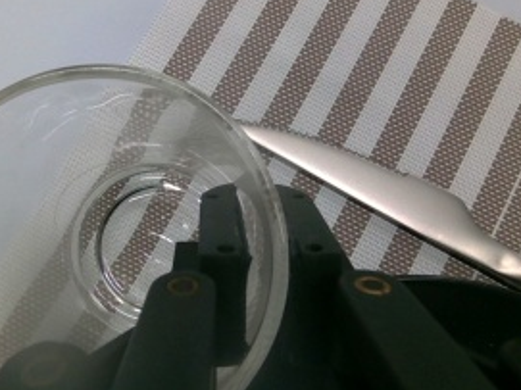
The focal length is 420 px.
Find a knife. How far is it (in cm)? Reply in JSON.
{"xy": [406, 202], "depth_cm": 16.4}
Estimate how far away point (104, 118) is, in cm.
17.7
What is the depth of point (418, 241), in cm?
16.6
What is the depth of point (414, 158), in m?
0.171
